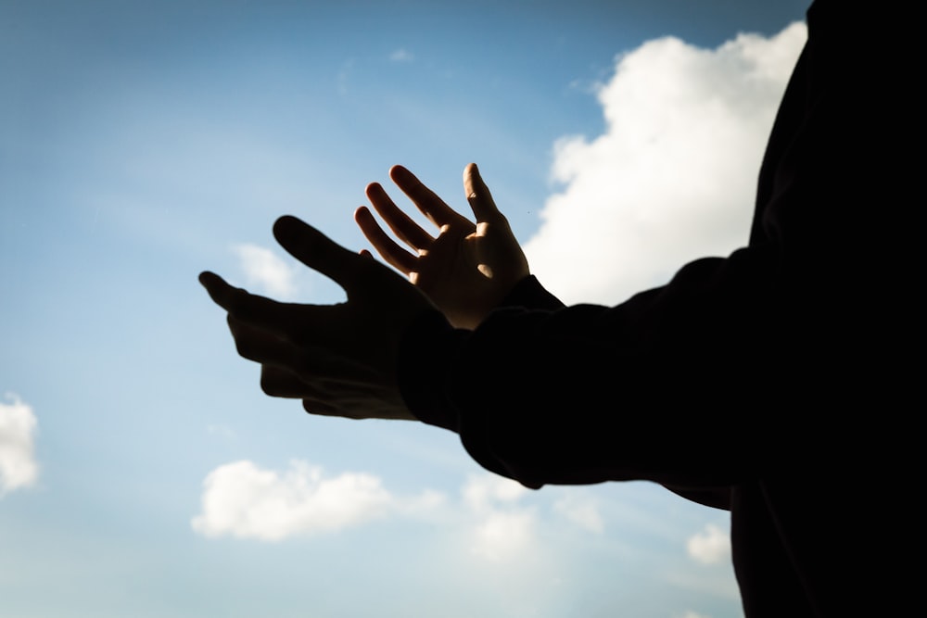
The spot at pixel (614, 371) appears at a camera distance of 0.632 m.
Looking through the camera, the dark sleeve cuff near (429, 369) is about 0.720 m away.
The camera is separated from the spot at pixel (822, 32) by 0.705 m.
